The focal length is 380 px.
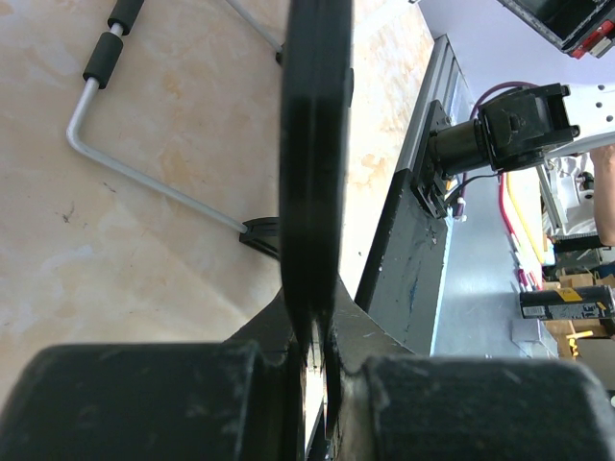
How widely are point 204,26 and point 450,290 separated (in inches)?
15.80

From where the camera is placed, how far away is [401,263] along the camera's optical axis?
1.265ft

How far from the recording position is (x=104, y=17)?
186 mm

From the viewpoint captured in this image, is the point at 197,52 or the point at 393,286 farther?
the point at 393,286

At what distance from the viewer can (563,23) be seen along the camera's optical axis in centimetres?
18.9

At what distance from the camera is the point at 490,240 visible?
0.67 metres

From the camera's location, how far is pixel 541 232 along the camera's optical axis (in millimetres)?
1019

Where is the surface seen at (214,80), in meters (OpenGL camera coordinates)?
(-0.062, 0.095, -0.235)

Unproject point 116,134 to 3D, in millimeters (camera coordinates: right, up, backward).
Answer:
(-95, 47, -181)

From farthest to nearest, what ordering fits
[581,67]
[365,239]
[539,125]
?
[581,67]
[539,125]
[365,239]

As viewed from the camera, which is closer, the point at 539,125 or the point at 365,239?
the point at 365,239

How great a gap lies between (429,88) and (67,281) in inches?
21.08

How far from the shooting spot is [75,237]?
159mm

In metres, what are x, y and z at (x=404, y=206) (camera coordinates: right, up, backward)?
(0.102, 0.028, -0.417)

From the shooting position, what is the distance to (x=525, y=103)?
1.332 ft

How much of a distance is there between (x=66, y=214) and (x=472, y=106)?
762 mm

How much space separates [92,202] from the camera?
16.7cm

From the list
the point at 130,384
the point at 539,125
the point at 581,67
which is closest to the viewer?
the point at 130,384

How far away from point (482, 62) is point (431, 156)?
0.36 m

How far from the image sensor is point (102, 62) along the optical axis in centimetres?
17.6

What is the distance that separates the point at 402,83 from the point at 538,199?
817 mm

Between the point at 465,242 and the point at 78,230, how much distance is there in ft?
1.71

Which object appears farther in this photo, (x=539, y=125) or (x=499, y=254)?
(x=499, y=254)
